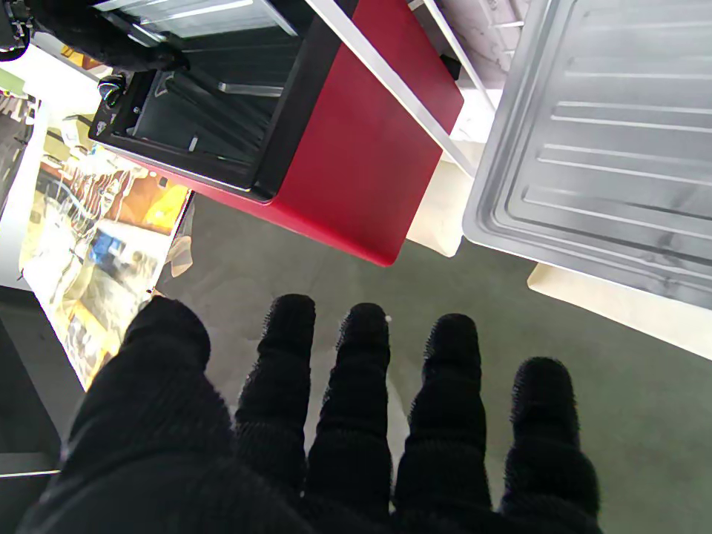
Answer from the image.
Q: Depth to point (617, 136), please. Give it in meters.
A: 0.202 meters
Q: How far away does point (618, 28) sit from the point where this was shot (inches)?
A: 8.0 inches
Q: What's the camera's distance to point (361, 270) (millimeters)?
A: 738 millimeters
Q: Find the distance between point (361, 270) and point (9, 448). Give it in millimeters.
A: 4222 millimeters
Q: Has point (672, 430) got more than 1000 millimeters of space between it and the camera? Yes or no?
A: No
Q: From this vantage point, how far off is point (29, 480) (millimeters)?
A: 2801 millimeters
